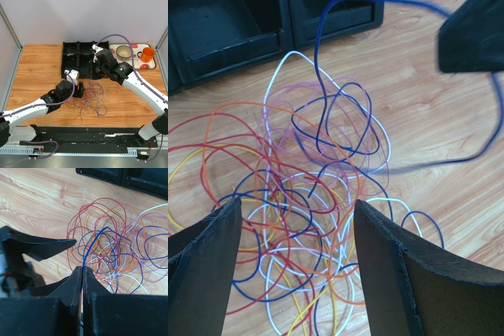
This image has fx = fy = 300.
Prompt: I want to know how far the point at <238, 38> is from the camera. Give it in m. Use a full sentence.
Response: The point at <238, 38> appears at a camera distance of 0.331 m.

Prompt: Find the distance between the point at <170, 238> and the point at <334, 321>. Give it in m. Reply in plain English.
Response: Straight-line distance, the point at <170, 238> to the point at <334, 321>: 0.238 m.

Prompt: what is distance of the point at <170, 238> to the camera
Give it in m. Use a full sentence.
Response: From where the picture was taken, the point at <170, 238> is about 0.089 m away.

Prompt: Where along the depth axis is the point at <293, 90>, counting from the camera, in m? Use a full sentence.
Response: The camera sees the point at <293, 90> at a depth of 0.339 m.

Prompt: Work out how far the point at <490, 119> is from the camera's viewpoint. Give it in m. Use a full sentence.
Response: The point at <490, 119> is at a depth of 0.422 m.

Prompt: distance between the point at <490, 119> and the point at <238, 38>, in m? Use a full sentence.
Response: Taking depth into account, the point at <490, 119> and the point at <238, 38> are 0.335 m apart.

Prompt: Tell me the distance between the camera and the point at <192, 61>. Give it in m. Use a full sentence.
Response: The picture puts the point at <192, 61> at a depth of 0.263 m.

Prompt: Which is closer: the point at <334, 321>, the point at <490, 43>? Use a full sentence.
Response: Between the point at <334, 321> and the point at <490, 43>, the one closer to the camera is the point at <490, 43>.

